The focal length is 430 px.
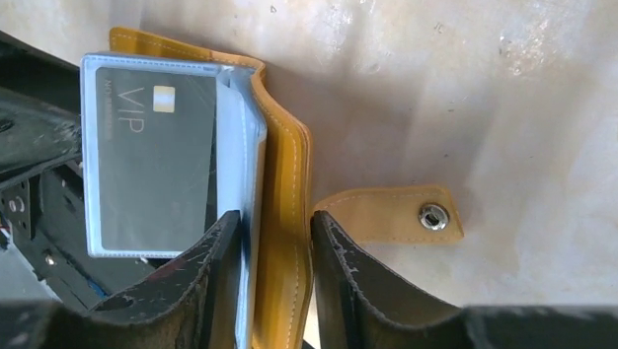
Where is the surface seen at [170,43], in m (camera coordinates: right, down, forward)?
(-0.064, -0.060, 0.190)

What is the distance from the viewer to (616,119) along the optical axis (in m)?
0.113

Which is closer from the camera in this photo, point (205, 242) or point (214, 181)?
point (205, 242)

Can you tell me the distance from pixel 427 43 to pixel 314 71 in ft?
0.144

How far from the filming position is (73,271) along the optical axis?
0.319 meters

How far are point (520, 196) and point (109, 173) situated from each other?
147 mm

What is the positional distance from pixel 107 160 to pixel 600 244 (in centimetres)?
16.7

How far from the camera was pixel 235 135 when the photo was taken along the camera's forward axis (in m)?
0.144

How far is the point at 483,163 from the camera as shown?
0.442ft

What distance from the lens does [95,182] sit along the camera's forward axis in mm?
164

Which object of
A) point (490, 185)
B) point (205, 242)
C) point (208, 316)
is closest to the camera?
point (208, 316)

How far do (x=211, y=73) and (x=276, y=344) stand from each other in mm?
100

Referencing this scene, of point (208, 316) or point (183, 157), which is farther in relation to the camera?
point (183, 157)

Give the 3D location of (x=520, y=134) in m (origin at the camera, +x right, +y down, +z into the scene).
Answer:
(0.062, -0.012, 0.127)

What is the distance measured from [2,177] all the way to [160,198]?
66 mm

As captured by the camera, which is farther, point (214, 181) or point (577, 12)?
point (214, 181)

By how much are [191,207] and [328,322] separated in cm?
10.4

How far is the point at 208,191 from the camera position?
0.176 m

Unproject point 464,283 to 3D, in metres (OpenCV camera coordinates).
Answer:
(0.053, 0.037, 0.149)

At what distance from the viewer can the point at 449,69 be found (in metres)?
0.133

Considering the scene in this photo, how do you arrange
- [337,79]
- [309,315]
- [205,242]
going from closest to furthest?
[205,242] < [337,79] < [309,315]

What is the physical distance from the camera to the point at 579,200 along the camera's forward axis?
0.402 ft

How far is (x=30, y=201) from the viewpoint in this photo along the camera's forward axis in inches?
12.98
